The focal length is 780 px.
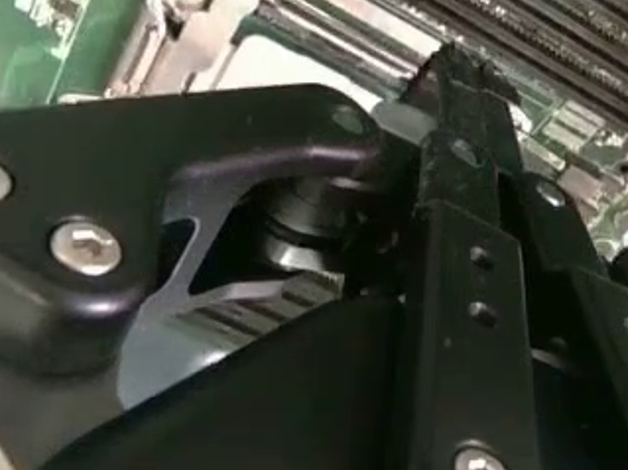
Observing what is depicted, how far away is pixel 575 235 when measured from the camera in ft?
0.374

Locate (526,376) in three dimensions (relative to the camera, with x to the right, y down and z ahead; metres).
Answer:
(0.021, 0.014, 0.077)

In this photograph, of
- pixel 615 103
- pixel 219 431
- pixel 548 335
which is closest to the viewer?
pixel 219 431

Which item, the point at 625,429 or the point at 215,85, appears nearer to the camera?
the point at 625,429

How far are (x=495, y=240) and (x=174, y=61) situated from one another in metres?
0.110

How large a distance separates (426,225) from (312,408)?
0.099ft

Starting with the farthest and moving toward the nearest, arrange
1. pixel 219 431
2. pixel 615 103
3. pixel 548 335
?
pixel 615 103 → pixel 548 335 → pixel 219 431

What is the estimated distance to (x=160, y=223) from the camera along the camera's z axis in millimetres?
81

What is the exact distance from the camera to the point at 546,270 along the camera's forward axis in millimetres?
102

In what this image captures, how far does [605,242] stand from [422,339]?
14.4cm

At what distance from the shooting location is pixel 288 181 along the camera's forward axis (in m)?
0.106

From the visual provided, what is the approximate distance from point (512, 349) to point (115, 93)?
13.9 centimetres

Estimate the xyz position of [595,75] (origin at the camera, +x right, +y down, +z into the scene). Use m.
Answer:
(0.065, -0.037, 0.173)

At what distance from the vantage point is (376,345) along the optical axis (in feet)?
0.271

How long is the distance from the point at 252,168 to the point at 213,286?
0.062 ft

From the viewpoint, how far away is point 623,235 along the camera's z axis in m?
0.196

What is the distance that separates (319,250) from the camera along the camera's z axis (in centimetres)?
11.1

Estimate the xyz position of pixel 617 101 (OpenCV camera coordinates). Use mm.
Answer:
(70, -31, 173)

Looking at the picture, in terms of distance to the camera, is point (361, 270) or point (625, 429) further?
point (361, 270)

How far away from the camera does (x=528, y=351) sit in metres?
0.080

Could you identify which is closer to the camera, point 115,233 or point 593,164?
point 115,233

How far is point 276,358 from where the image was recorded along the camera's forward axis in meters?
0.076
